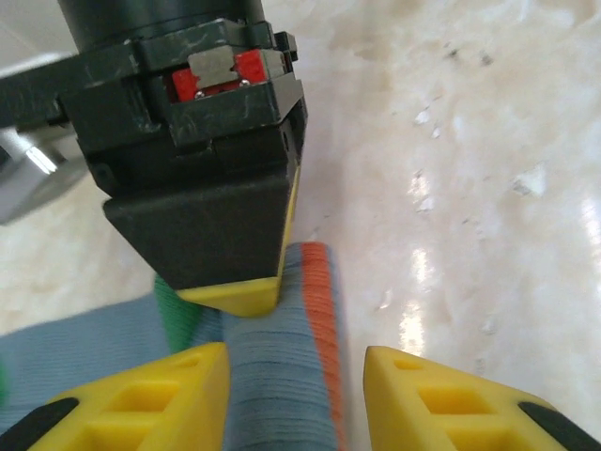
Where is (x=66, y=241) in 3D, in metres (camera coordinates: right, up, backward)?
(-0.140, -0.008, -0.225)

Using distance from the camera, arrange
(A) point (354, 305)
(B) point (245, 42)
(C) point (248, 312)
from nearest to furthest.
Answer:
(B) point (245, 42) → (C) point (248, 312) → (A) point (354, 305)

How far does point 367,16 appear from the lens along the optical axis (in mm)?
219

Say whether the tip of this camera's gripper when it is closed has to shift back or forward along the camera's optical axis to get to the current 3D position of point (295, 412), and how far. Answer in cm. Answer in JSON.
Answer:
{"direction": "forward", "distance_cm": 2.0}

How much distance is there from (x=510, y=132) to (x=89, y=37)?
0.166m

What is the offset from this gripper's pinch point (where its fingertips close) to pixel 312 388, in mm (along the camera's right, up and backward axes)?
(5, -17, -25)

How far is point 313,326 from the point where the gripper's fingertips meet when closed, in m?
0.038

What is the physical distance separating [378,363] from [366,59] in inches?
7.05

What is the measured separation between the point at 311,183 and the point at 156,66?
117 millimetres

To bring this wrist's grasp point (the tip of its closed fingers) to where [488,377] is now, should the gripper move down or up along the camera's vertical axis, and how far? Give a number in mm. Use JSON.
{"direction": "down", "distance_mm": 20}

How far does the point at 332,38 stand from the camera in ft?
0.726

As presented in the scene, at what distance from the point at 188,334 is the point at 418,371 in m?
0.104

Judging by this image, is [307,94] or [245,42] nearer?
[245,42]

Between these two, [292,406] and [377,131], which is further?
[377,131]

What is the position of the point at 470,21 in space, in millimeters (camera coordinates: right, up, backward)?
(94, 111, -195)

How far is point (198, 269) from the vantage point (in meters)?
0.119

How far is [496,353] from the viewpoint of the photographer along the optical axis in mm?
135

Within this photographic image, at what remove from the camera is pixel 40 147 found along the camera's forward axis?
124 mm

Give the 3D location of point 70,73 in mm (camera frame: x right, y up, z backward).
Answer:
(-46, 32, -75)

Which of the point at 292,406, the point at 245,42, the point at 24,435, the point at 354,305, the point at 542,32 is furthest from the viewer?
the point at 542,32

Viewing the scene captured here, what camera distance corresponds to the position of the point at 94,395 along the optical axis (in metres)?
0.065

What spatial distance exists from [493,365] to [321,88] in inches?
6.31

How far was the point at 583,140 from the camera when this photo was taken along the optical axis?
15.4 cm

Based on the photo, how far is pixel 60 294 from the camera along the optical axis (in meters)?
0.210

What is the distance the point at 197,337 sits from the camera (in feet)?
0.507

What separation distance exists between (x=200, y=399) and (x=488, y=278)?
0.402ft

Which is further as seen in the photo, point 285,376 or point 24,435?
point 285,376
